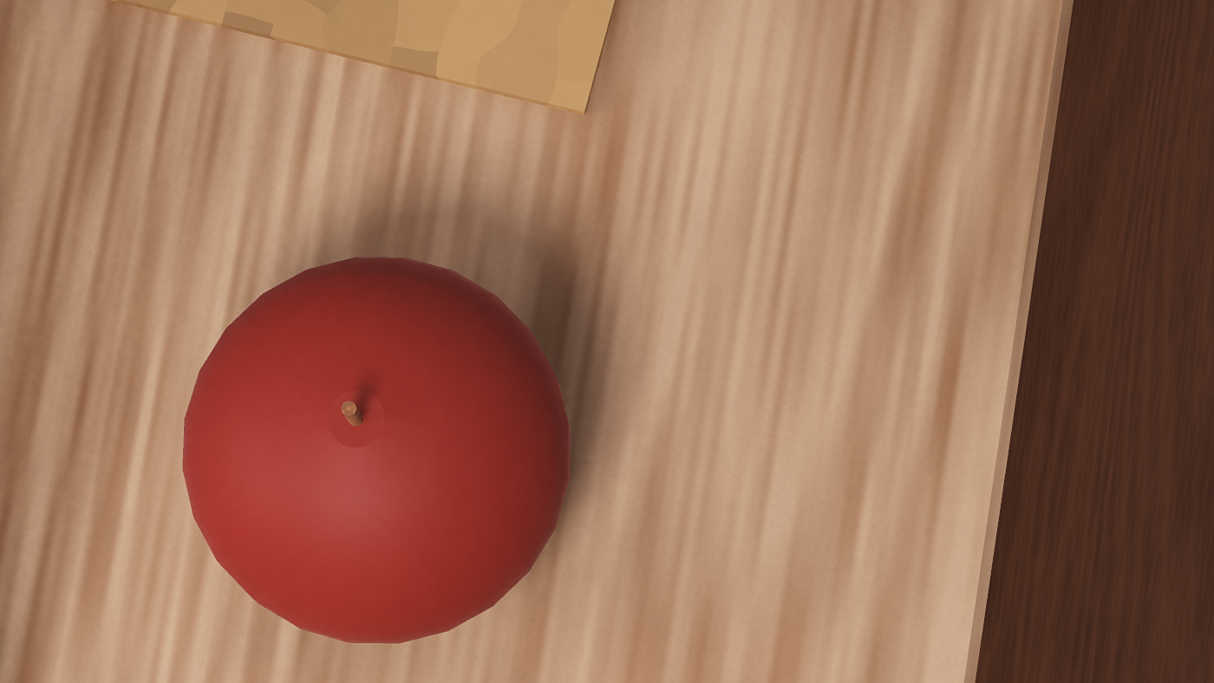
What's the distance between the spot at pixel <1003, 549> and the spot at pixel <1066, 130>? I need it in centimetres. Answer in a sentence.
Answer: The spot at pixel <1003, 549> and the spot at pixel <1066, 130> are 17.9 centimetres apart.
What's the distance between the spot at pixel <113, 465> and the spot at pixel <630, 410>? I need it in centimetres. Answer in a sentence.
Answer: The spot at pixel <113, 465> and the spot at pixel <630, 410> are 9.5 centimetres apart.
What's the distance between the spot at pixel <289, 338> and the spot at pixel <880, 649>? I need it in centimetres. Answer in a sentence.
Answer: The spot at pixel <289, 338> and the spot at pixel <880, 649> are 12.4 centimetres apart.
